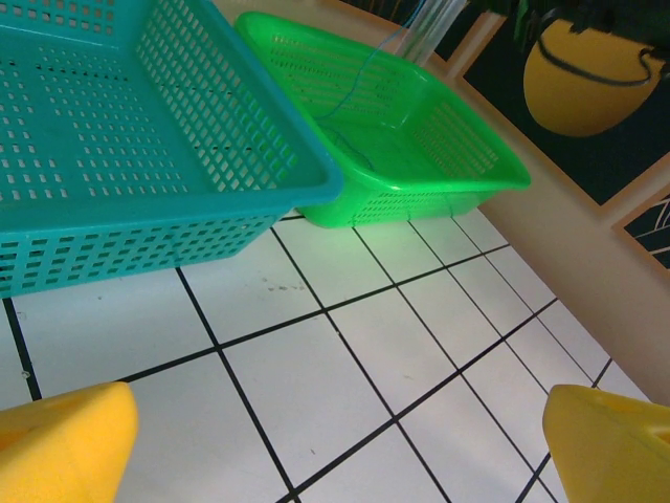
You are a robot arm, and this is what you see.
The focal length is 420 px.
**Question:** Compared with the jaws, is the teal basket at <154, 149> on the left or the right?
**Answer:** left

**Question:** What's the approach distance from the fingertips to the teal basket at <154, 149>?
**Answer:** ~0.294 meters

